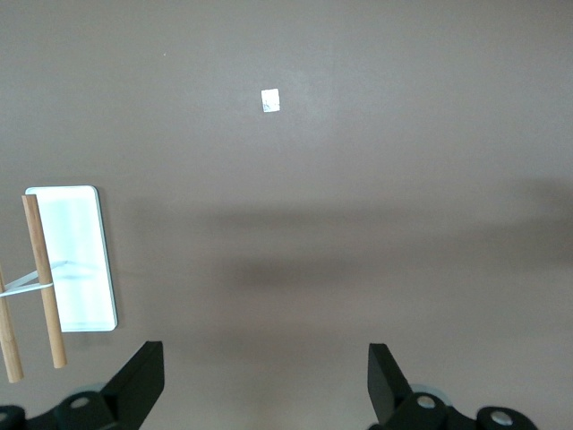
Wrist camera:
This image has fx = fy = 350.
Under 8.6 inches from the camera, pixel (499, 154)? no
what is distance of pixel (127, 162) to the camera 20.7 inches
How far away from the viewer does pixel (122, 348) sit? 23.3 inches
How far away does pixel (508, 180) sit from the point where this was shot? 20.7 inches
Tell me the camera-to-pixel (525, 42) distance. 19.1 inches
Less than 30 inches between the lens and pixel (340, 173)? yes
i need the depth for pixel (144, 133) 20.3 inches
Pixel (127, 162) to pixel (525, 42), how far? 23.7 inches
